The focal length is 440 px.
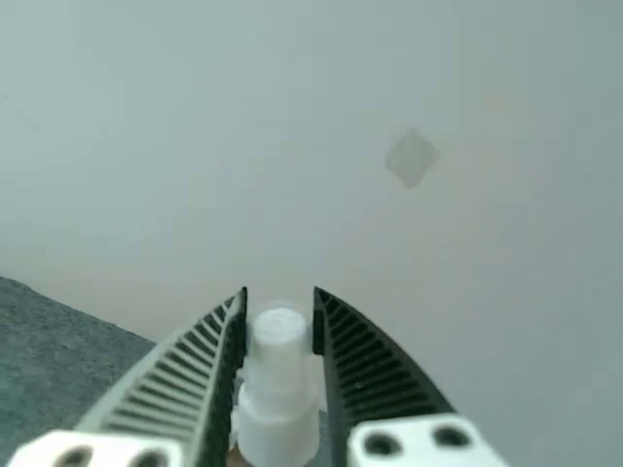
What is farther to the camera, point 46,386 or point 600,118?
point 600,118

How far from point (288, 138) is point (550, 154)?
344mm

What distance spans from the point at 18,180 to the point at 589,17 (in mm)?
685

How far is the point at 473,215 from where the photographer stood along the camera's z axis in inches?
22.79

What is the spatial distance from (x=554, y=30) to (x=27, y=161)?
2.034 ft

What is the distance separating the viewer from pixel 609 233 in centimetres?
62.0

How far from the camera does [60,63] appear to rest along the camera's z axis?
1.468 feet

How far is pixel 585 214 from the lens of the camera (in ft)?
1.98

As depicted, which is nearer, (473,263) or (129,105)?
(129,105)

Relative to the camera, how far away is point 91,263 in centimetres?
51.7

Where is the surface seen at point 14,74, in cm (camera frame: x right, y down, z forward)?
(-29.8, -16.4, 44.2)

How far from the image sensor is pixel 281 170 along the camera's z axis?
52.2 cm

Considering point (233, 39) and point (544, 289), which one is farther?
point (544, 289)

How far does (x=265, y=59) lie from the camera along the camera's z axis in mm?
483

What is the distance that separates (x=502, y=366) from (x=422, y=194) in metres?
0.31

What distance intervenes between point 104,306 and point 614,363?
758 millimetres

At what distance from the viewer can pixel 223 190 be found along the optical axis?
516mm

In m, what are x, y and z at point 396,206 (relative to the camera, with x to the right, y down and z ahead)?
(0.110, -0.038, 0.559)

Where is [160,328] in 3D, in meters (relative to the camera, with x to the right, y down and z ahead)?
(-0.192, 0.117, 0.561)

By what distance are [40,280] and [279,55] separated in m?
0.38

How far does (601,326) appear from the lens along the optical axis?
66.8 cm
